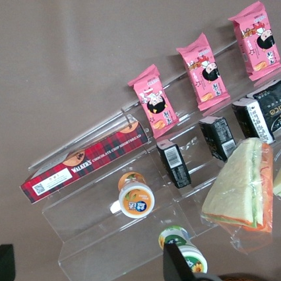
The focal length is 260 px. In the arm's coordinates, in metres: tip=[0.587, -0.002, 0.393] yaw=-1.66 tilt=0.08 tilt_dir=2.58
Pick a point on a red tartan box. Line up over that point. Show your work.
Red tartan box: pixel (84, 165)
Going straight down, the gripper lands at: (108, 156)
Offset right in the image ≈ -0.041 m
Offset up in the image ≈ -0.015 m
Image right, in the arm's axes = (cos(yaw), sin(yaw)) = (cos(-1.66), sin(-1.66)) = (-0.089, -0.996)
Image up, in the arm's axes = (-sin(yaw), cos(yaw)) = (0.996, -0.089)
Move = offset right · image right + offset up · image up = -0.041 · (-0.089, -0.996) + (-0.015) · (0.996, -0.089) = (-0.011, 0.042) m
New position = tip + move = (0.587, -0.002) + (-0.011, 0.042) = (0.576, 0.040) m
Distance to move = √((-0.011)² + 0.042²) = 0.043 m
Lined up to begin with (within 0.02 m)? 0.043 ≥ 0.02, so no
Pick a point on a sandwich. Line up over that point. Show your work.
Sandwich: pixel (242, 189)
Going straight down, the gripper lands at: (108, 156)
Offset right in the image ≈ 0.180 m
Offset up in the image ≈ -0.026 m
Image right, in the arm's axes = (cos(yaw), sin(yaw)) = (cos(-1.66), sin(-1.66)) = (-0.089, -0.996)
Image up, in the arm's axes = (-sin(yaw), cos(yaw)) = (0.996, -0.089)
Move = offset right · image right + offset up · image up = 0.180 · (-0.089, -0.996) + (-0.026) · (0.996, -0.089) = (-0.042, -0.177) m
New position = tip + move = (0.587, -0.002) + (-0.042, -0.177) = (0.545, -0.179) m
Distance to move = √((-0.042)² + (-0.177)²) = 0.182 m
Lined up to begin with (within 0.02 m)? 0.182 ≥ 0.02, so no
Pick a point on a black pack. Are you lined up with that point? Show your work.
Black pack: pixel (270, 108)
Going straight down, the gripper lands at: (108, 156)
Offset right in the image ≈ 0.262 m
Offset up in the image ≈ 0.076 m
Image right, in the arm's axes = (cos(yaw), sin(yaw)) = (cos(-1.66), sin(-1.66)) = (-0.089, -0.996)
Image up, in the arm's axes = (-sin(yaw), cos(yaw)) = (0.996, -0.089)
Move = offset right · image right + offset up · image up = 0.262 · (-0.089, -0.996) + 0.076 · (0.996, -0.089) = (0.052, -0.268) m
New position = tip + move = (0.587, -0.002) + (0.052, -0.268) = (0.639, -0.270) m
Distance to move = √(0.052² + (-0.268)²) = 0.273 m
Lined up (within 0.02 m)? 0.273 ≥ 0.02, so no
